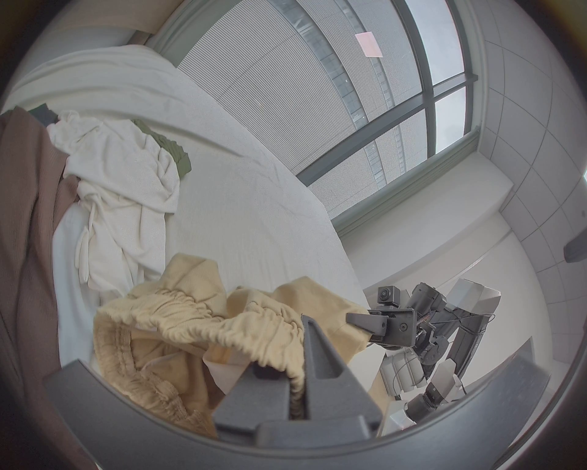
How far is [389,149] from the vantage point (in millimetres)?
1367

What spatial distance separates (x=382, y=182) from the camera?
1.720m

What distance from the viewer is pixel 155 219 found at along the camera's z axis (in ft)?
0.552

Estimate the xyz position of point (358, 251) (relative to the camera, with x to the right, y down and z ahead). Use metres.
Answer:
(0.880, 0.217, 2.032)

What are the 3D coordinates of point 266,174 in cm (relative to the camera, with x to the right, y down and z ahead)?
(-12.5, -28.2, 70.3)

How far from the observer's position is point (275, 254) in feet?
1.384

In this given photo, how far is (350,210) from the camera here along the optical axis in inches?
72.31

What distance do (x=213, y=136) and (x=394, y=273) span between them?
2.157 metres

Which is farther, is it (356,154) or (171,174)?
(356,154)

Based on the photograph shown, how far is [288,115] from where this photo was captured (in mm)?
1027

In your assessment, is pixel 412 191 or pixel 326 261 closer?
pixel 326 261

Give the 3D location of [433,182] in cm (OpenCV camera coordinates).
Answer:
(195.2, -73.4, 169.3)

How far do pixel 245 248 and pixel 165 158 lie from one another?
0.234m

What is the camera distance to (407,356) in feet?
4.948

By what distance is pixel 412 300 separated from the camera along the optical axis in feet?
0.742

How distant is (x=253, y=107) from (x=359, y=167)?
1131 mm

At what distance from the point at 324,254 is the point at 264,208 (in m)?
0.412

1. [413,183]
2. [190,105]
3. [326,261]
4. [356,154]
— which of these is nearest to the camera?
[190,105]

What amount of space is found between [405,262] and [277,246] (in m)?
1.927

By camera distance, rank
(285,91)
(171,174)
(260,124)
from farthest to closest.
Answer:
(260,124) → (285,91) → (171,174)

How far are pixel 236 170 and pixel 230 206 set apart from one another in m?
0.183

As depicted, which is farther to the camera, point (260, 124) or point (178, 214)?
point (260, 124)

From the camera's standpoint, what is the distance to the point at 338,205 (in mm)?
1843
